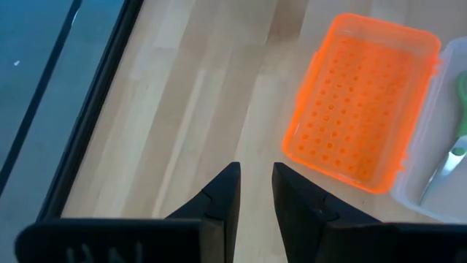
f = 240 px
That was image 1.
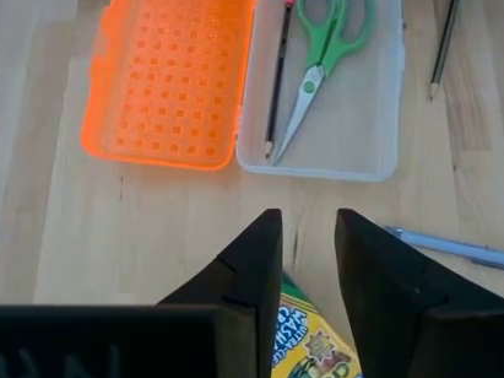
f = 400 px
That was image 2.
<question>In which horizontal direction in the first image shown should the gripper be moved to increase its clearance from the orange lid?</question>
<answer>Left.</answer>
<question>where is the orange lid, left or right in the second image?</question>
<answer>Left.</answer>
